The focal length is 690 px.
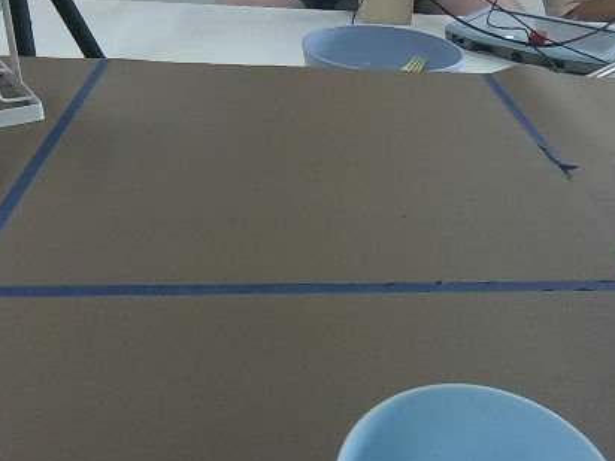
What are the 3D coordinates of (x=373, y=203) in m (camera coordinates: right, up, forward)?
(0.047, 0.019, 0.487)

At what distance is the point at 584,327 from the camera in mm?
372

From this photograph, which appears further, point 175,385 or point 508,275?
point 508,275

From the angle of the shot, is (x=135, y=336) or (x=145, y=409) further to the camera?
(x=135, y=336)

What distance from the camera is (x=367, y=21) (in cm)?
130.7

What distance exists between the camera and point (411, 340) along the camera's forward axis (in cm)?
36.0

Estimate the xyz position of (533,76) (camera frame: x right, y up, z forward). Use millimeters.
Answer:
(247, 169, 743)

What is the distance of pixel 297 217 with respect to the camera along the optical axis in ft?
1.534

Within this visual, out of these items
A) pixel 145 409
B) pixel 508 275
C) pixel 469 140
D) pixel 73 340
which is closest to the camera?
pixel 145 409

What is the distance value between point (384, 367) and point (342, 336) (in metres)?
0.031

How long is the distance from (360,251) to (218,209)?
0.105m

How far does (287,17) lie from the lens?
4.296 feet

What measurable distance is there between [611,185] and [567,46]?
690 mm

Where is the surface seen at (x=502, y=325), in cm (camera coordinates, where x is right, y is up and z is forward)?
(10.6, -5.2, 37.2)

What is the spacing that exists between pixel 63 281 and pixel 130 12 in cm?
99.3

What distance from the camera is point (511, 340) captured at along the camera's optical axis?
1.183 feet

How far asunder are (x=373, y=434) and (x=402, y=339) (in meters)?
0.151

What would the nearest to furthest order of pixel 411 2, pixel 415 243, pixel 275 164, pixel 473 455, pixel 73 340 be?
pixel 473 455, pixel 73 340, pixel 415 243, pixel 275 164, pixel 411 2

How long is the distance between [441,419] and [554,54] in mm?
1003

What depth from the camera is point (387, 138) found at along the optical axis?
58.9cm

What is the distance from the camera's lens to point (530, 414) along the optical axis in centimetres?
20.4

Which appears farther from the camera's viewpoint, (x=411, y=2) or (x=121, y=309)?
(x=411, y=2)

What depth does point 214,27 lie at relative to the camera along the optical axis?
1223mm
